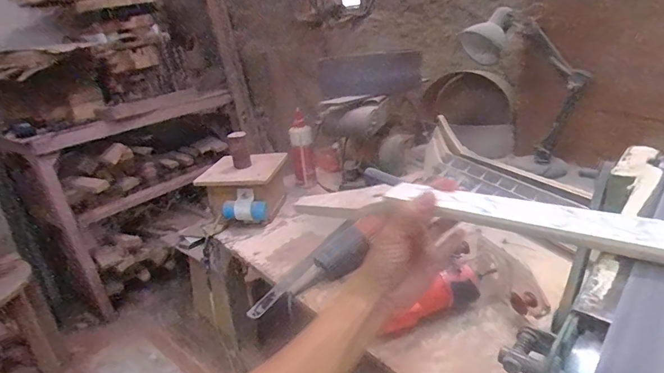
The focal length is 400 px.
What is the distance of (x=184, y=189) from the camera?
2.015 meters

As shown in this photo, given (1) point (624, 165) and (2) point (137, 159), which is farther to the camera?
(2) point (137, 159)

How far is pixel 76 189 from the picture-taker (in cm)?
167.0

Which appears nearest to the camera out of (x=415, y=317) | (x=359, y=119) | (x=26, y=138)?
(x=415, y=317)

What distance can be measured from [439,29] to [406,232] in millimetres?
1194

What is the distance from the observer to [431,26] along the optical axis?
1.396 meters

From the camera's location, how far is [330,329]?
38.6 cm

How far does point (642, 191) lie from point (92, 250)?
200.4 cm

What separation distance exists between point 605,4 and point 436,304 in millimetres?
802

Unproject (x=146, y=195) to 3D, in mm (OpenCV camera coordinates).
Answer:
(-881, 44, 1898)

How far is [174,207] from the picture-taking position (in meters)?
2.033

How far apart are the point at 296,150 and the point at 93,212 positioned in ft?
3.834

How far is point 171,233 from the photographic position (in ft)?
6.304

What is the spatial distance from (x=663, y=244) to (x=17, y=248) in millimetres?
2397

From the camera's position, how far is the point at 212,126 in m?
2.025

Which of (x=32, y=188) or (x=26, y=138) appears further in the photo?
(x=32, y=188)

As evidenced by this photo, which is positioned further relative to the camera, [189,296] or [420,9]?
[189,296]

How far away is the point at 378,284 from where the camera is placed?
399 millimetres

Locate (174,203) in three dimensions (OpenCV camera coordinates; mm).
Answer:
(-808, 85, 2053)

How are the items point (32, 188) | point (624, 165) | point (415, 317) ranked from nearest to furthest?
point (624, 165)
point (415, 317)
point (32, 188)

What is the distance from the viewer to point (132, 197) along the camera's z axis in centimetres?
182.9

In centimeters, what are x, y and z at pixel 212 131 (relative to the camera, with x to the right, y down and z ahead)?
(-60.4, -28.0, 201.6)

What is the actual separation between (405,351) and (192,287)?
1.395 m
